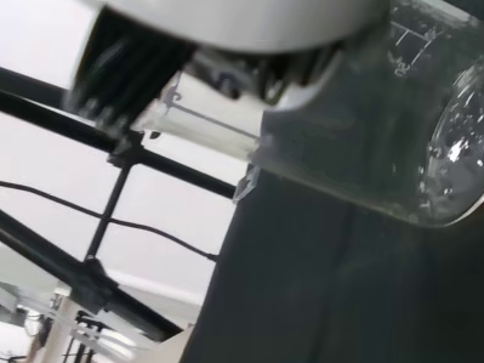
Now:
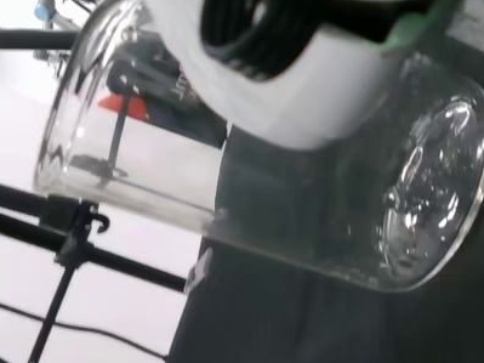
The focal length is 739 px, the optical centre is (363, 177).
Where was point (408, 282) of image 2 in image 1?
[446, 219]
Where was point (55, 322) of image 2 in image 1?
[111, 219]
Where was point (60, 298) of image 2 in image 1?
[116, 196]
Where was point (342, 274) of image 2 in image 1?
[385, 209]
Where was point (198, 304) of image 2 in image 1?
[245, 217]
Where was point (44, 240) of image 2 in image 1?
[96, 140]
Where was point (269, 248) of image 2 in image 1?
[323, 183]
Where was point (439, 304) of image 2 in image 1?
[470, 241]
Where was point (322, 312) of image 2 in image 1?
[363, 236]
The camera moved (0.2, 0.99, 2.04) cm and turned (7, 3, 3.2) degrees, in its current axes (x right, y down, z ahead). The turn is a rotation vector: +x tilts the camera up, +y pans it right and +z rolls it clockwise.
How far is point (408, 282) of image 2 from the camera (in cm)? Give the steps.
In image 1: (446, 219)
Lens distortion: small
Without the rotation = (446, 219) rotated by (-7, -3, -3.2) degrees = (413, 307)
Shift in y = 307 - 282 = 25 px
Pixels from centre = 307 - 177 = 130 px
Depth = (focal length * move down - pixels from centre * move ahead) / shift = (739 * 0.99 - 130 * 2.04) / 25 = (731.61 - 265.2) / 25 = 466.41 / 25 = 18.7 cm
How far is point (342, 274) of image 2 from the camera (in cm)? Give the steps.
In image 1: (385, 209)
Lens distortion: small
Without the rotation = (385, 209) rotated by (-7, -3, -3.2) degrees = (351, 300)
Shift in y = 300 - 274 = 26 px
Pixels from centre = 300 - 177 = 123 px
Depth = (focal length * move down - pixels from centre * move ahead) / shift = (739 * 0.99 - 123 * 2.04) / 26 = (731.61 - 250.92) / 26 = 480.69 / 26 = 18.5 cm
